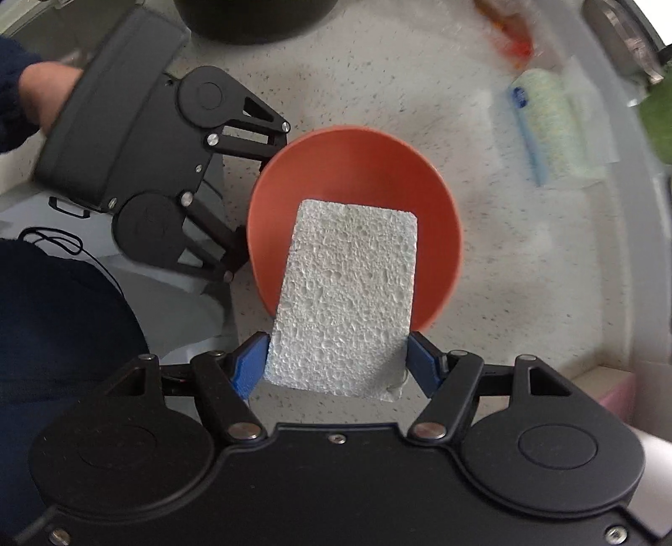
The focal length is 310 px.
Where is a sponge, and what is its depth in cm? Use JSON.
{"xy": [339, 336], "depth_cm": 13.4}
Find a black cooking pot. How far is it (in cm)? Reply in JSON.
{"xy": [232, 21], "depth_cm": 22.4}
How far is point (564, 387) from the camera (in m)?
0.071
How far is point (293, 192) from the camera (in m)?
0.225
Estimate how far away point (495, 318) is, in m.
0.282
